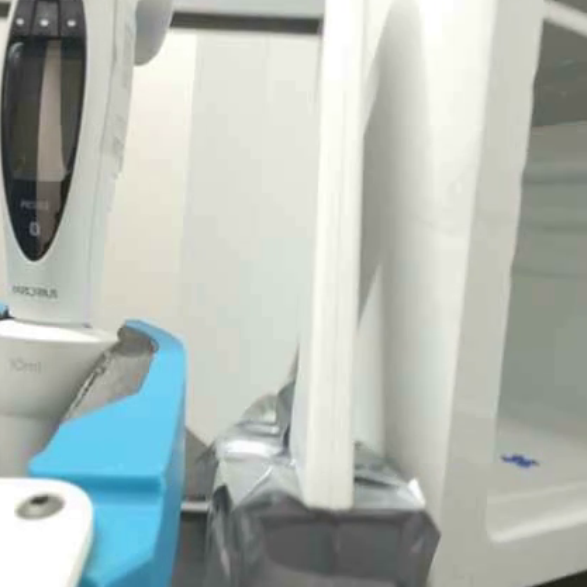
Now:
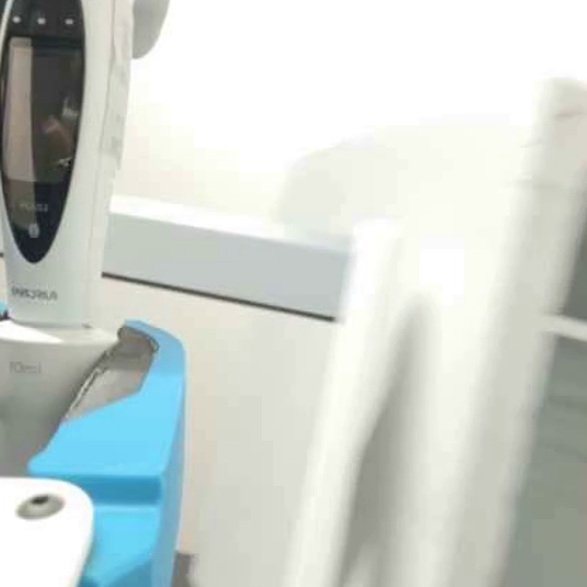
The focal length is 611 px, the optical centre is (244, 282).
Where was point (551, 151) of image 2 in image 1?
out of view
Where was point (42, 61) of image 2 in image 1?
moved
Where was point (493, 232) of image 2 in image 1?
out of view
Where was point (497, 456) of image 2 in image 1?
[508, 135]
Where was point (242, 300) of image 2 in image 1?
[209, 14]
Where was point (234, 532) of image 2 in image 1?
[209, 351]
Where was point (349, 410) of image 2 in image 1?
[351, 107]
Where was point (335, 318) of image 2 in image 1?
[319, 19]
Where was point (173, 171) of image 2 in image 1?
hidden
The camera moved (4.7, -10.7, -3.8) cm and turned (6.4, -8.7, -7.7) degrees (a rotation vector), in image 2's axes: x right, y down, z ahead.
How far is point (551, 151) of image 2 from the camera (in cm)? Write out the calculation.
Match in image 1: out of view, so can't triangulate
Estimated depth: about 30.7 cm
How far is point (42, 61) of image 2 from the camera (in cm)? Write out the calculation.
Match in image 1: it moved, so can't triangulate
Estimated depth: about 10.9 cm
